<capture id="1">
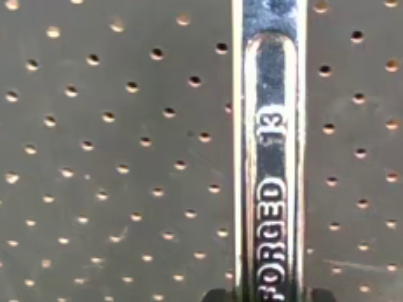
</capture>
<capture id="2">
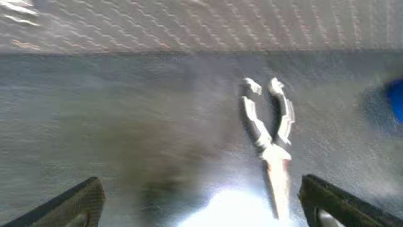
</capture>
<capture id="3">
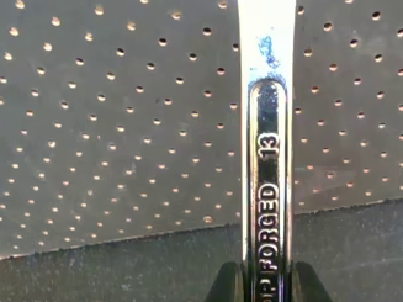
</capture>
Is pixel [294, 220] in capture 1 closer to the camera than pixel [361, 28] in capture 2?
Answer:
Yes.
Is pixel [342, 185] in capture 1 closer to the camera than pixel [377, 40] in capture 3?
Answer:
No.
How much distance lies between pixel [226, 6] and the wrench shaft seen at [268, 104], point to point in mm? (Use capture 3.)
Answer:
140 millimeters.
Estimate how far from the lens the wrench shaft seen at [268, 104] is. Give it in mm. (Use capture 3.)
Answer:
84 millimeters.
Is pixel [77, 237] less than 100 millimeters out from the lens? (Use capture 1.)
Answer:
No.
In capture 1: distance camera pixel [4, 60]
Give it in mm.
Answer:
235 millimeters.
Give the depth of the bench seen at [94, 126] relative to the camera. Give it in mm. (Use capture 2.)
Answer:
240 millimeters.
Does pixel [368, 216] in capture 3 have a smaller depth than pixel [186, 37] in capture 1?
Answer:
No.
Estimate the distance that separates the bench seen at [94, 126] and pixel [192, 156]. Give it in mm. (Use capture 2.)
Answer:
121 millimeters.
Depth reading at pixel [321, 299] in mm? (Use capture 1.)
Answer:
90 millimeters.
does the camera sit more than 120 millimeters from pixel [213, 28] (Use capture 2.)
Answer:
Yes.
